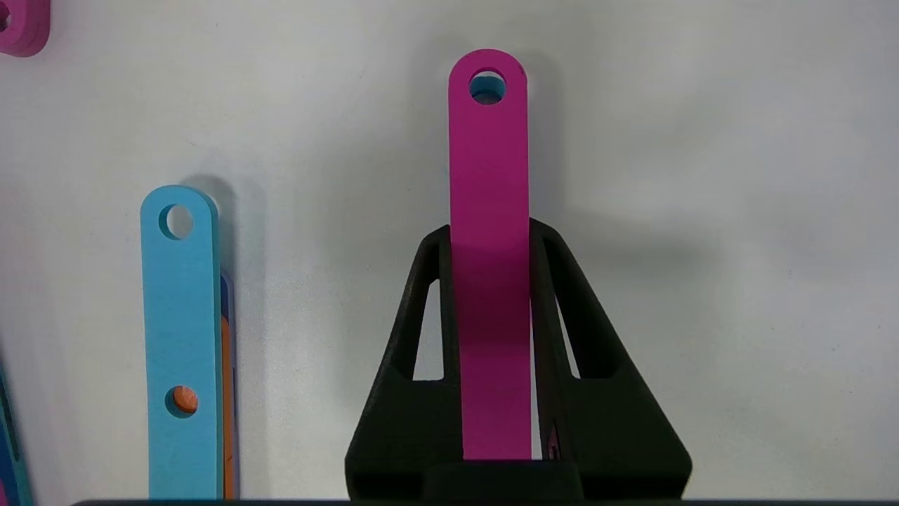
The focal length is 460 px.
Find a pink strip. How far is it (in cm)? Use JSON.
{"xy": [488, 127], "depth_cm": 11.3}
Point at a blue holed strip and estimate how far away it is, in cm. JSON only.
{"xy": [182, 292], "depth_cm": 12.3}
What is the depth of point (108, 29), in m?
0.130
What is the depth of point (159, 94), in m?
0.131
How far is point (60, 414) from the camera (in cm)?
14.0
